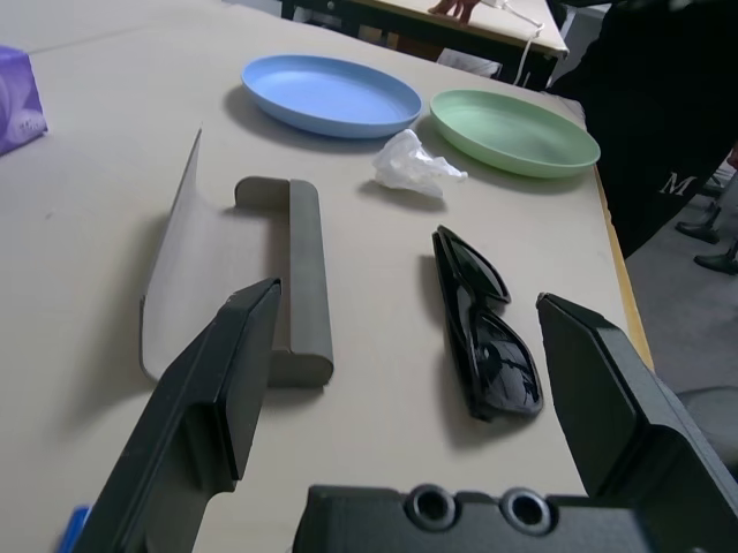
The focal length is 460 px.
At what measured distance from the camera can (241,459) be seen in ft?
0.29

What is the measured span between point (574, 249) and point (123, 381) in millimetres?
344

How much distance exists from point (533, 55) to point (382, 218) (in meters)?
0.97

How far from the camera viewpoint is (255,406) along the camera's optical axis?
101 mm

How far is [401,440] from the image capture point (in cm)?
21.7

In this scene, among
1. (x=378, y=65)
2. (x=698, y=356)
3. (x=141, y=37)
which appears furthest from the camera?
(x=698, y=356)

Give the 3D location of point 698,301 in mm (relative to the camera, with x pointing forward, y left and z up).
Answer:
(1734, -1278, -83)

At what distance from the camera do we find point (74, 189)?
0.30 metres

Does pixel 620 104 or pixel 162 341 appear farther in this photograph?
pixel 620 104

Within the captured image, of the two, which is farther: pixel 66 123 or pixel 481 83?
pixel 481 83

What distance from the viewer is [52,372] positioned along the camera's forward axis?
8.10 inches

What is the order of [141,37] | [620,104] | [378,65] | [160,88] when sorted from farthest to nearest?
[620,104] → [378,65] → [141,37] → [160,88]

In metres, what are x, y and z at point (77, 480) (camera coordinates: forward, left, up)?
(0.175, 0.113, -0.079)

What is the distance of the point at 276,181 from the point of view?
0.32 metres

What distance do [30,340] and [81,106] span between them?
0.864 feet

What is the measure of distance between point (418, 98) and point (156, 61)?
29.3 cm

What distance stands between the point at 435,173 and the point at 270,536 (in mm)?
294

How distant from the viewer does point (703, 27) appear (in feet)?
2.54

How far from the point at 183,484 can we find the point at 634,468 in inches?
3.11

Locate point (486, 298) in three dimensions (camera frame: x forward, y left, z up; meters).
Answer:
(0.281, -0.073, -0.012)

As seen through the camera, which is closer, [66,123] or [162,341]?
[162,341]

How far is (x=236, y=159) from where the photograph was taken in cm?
37.7

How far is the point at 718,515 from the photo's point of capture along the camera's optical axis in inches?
2.57
